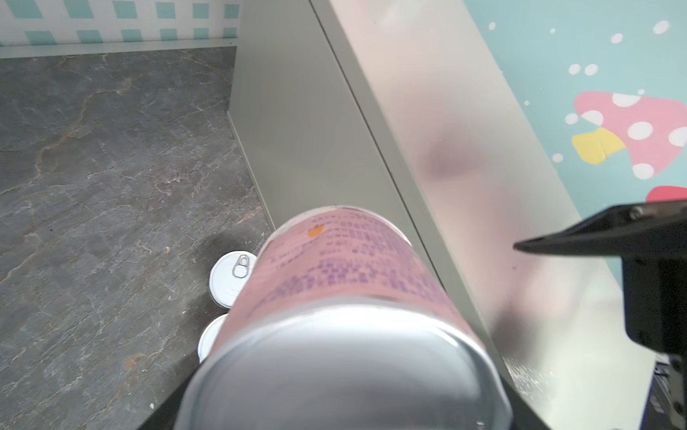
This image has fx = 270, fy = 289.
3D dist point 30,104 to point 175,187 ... 21.0 cm
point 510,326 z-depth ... 18.6 cm
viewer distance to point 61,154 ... 38.2 cm
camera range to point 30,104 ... 38.1 cm
